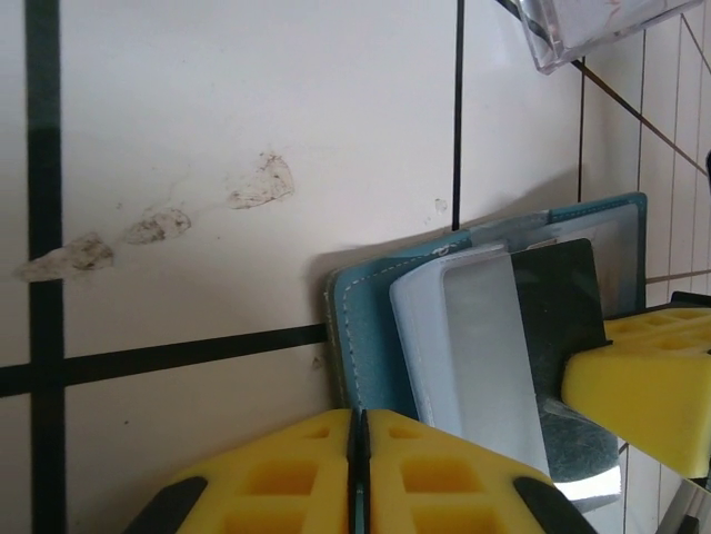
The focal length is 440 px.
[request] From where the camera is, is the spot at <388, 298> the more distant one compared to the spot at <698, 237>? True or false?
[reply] False
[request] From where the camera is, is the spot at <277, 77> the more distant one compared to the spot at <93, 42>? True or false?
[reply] True
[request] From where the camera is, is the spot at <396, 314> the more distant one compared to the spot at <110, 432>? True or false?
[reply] True
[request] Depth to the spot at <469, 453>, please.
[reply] About 2.8 inches
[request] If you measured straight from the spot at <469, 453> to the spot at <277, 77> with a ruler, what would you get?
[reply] About 3.0 inches
